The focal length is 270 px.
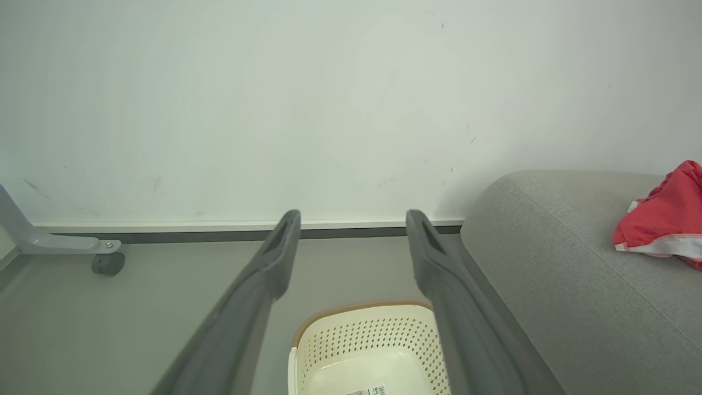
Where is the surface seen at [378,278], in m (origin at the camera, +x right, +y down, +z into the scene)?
(0.078, 0.204, 0.748)

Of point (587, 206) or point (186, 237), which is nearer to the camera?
point (587, 206)

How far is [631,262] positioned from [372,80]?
0.59 metres

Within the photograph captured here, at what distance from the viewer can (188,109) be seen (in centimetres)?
55.7

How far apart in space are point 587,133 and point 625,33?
268mm

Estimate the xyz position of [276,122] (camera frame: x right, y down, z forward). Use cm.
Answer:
(-17.1, -19.4, 60.5)

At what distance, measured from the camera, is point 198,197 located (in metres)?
0.68

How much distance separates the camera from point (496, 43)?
0.59 m

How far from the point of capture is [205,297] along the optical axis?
0.63 metres

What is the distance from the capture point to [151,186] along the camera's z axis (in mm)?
643

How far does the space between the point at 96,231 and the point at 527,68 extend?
1176 millimetres

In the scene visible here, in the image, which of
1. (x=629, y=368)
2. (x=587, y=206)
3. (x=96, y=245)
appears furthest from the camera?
(x=96, y=245)

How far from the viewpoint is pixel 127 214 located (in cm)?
67.4

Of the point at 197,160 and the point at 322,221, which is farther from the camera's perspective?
the point at 322,221

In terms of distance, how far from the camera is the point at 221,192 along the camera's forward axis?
68.7cm

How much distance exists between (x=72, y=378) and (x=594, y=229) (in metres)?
1.02

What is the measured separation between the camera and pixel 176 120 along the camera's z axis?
565mm

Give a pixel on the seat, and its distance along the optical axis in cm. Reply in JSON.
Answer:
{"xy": [537, 230], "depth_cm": 53.9}
